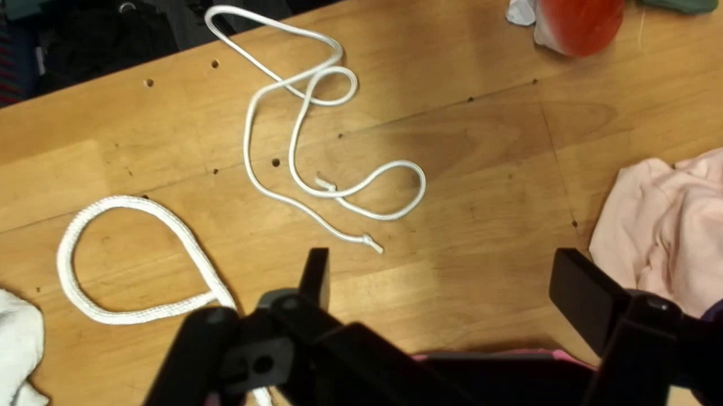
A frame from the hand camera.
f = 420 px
**Question:** Give me the range from the camera to the surface at x=584, y=236. Use m. Digits only.
**Answer:** 0.433

**Question:** Find the depth of the surface at x=434, y=113. Use m. Digits only.
**Answer:** 0.450

**Question:** I'd like the distance from the camera to the surface at x=532, y=171. Use m. Digits only.
**Answer:** 0.439

